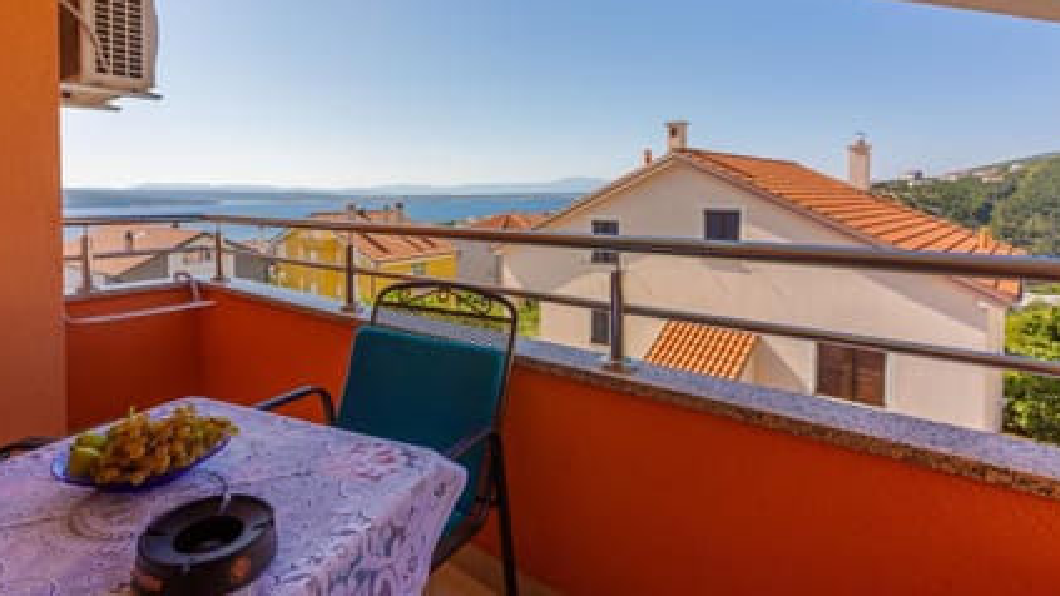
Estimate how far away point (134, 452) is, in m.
0.920
